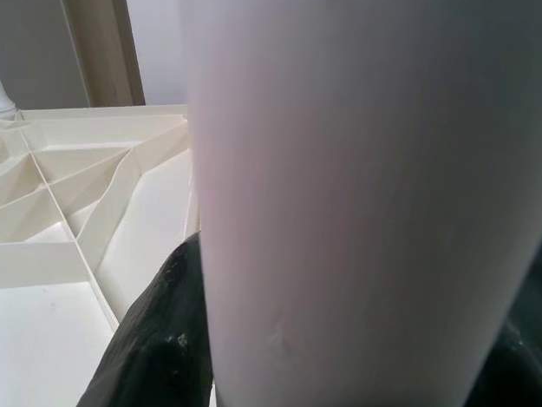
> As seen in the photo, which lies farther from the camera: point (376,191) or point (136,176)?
Point (136,176).
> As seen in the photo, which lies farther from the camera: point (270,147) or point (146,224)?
Point (146,224).
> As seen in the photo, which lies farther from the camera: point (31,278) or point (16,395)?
Point (31,278).
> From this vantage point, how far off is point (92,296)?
21.3 centimeters.
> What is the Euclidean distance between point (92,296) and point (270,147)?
20.8 centimeters.
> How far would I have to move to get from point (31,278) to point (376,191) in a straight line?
24.7 centimeters.
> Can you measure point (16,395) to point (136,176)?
22.2 centimeters.
